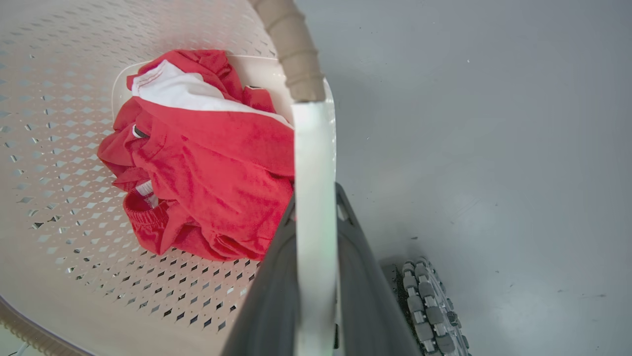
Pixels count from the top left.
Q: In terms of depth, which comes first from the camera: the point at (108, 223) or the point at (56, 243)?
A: the point at (56, 243)
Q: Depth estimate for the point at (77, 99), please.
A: 0.256m
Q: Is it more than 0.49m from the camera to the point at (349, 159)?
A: no
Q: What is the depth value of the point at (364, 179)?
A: 0.269m
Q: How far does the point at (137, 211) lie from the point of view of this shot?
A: 0.252m
